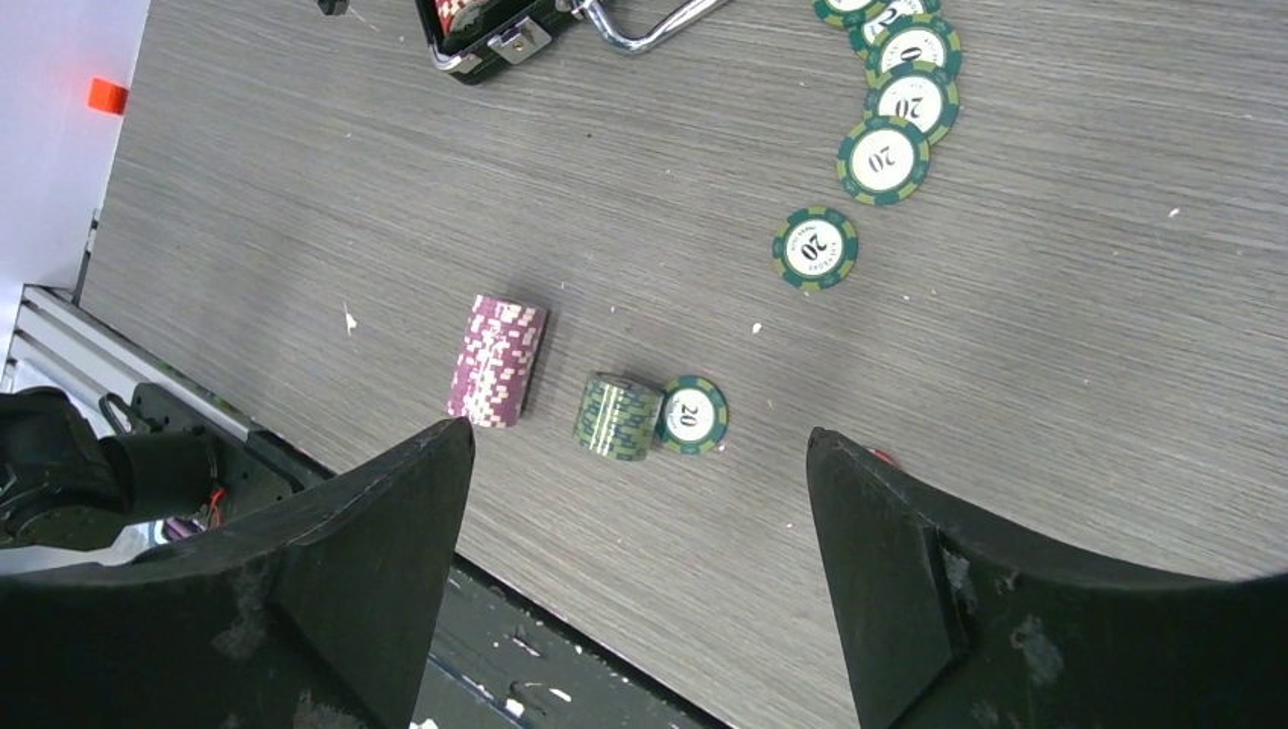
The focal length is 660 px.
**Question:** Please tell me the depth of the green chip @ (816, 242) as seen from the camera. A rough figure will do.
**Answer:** 31 centimetres

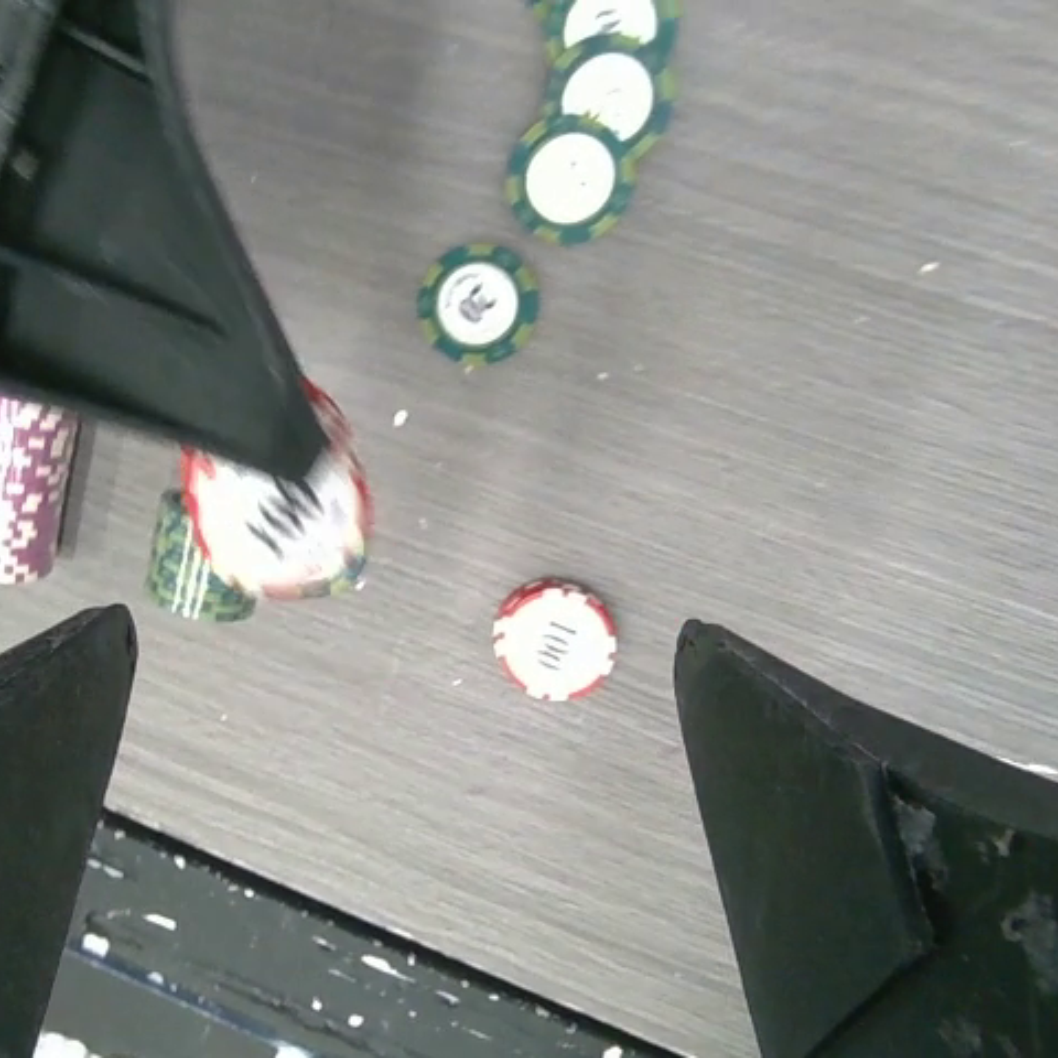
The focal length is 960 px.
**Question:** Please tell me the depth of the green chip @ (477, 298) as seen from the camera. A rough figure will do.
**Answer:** 32 centimetres

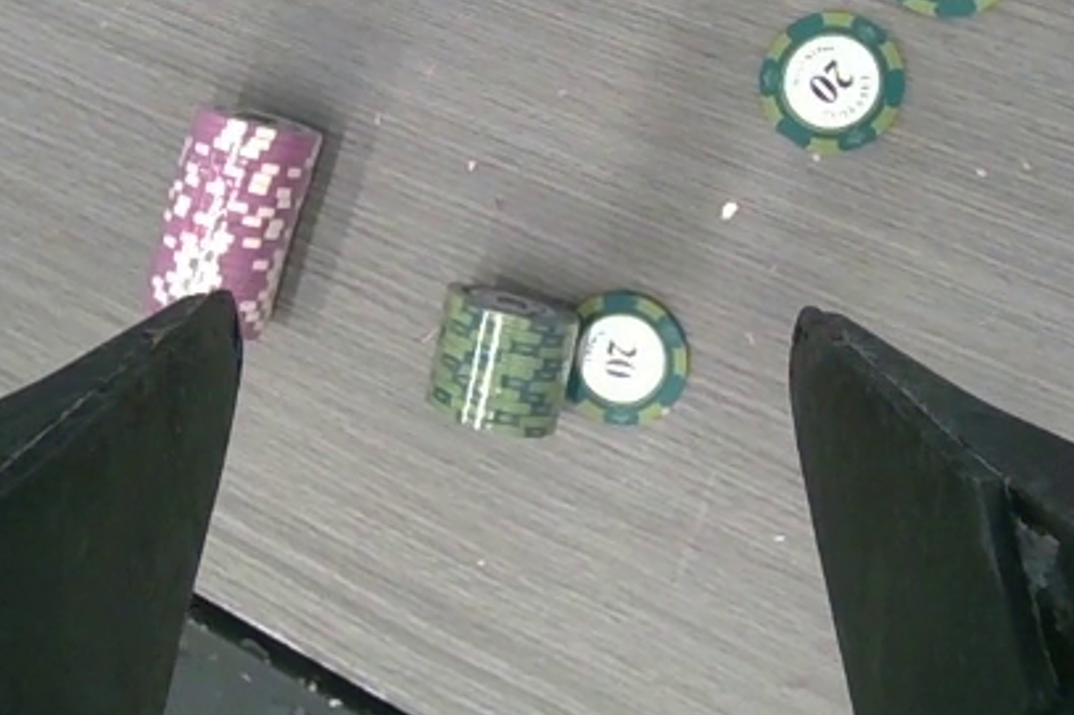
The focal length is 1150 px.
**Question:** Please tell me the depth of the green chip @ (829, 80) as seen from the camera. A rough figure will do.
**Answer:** 32 centimetres

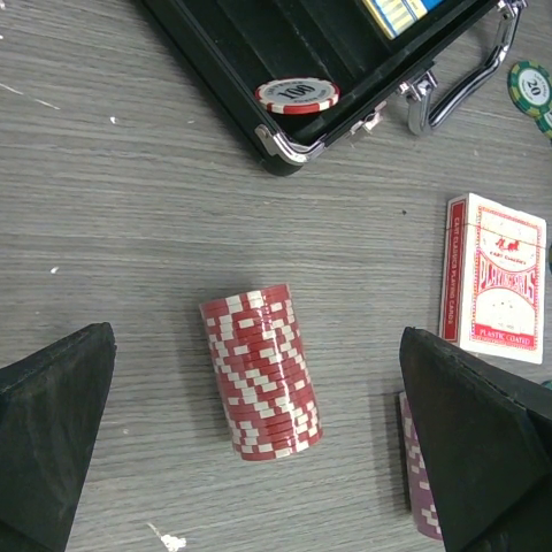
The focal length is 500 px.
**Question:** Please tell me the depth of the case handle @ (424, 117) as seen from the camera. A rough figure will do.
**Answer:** 28 centimetres

